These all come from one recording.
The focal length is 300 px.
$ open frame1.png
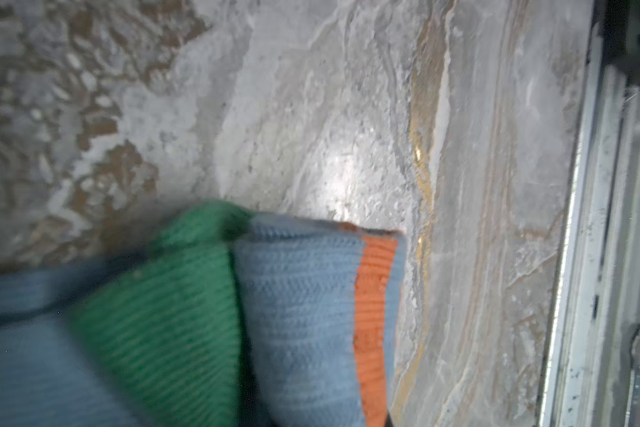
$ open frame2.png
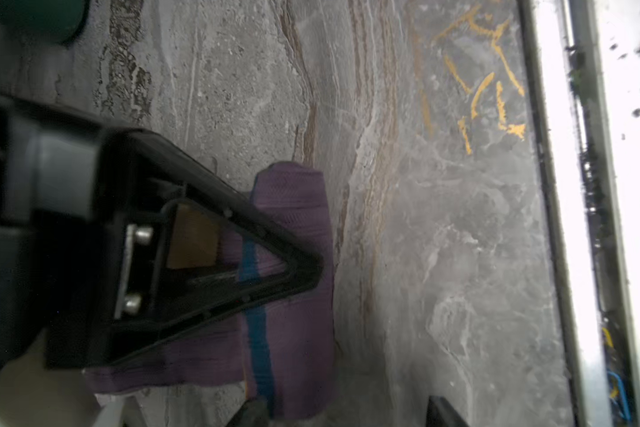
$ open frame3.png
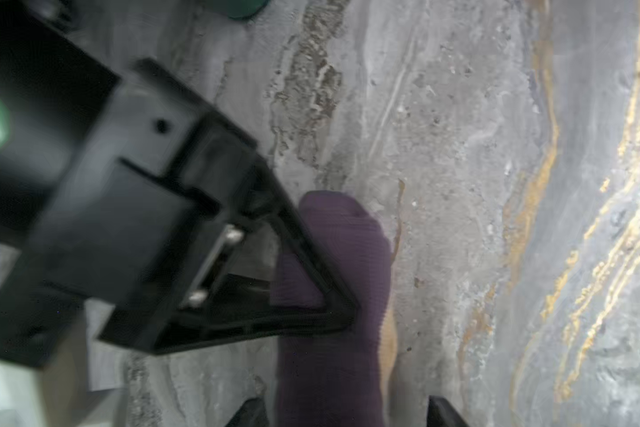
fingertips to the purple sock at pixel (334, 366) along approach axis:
33mm.
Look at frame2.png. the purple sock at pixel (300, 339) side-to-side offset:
Left by 19mm.
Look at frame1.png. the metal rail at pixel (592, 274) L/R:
Right.
